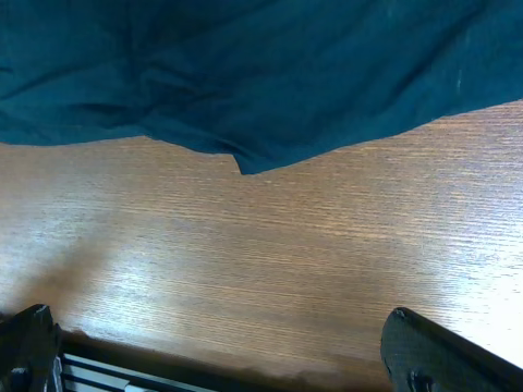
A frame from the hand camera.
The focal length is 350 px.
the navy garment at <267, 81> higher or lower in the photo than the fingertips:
higher
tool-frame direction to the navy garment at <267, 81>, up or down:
up
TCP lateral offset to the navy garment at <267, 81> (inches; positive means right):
+1.2
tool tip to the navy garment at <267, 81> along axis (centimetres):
17.2
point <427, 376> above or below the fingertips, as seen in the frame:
below
